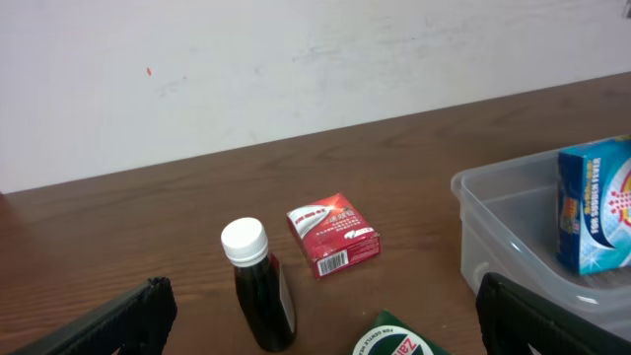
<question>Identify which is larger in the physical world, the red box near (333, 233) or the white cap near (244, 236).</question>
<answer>The red box</answer>
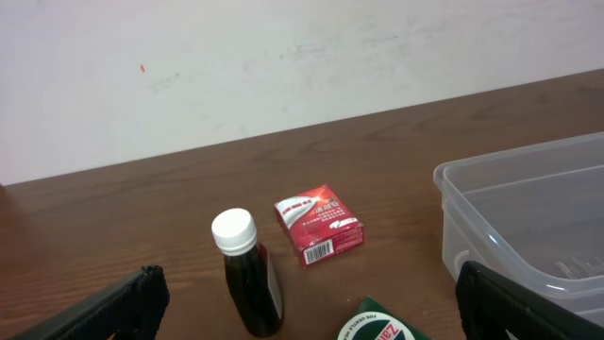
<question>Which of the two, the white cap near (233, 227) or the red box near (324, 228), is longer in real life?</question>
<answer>The red box</answer>
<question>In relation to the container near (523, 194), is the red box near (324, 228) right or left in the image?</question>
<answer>Left</answer>
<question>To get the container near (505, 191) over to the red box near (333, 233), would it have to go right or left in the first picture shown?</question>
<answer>Left</answer>
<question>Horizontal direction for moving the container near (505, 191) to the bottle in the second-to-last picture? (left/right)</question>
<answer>Left</answer>
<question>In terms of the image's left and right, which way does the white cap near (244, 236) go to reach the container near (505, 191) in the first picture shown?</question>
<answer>Right</answer>
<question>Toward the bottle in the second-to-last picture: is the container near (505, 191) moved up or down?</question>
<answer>Down</answer>
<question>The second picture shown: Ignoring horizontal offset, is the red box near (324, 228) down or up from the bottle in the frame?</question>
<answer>Up</answer>
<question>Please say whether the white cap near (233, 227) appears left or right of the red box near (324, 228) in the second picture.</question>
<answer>Left</answer>
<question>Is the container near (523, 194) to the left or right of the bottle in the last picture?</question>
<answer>Right</answer>
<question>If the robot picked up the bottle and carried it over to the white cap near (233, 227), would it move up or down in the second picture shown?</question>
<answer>Up</answer>
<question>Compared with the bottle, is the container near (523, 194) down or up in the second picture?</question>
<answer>Up</answer>
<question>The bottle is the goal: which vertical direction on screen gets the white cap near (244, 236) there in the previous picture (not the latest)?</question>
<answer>Down</answer>
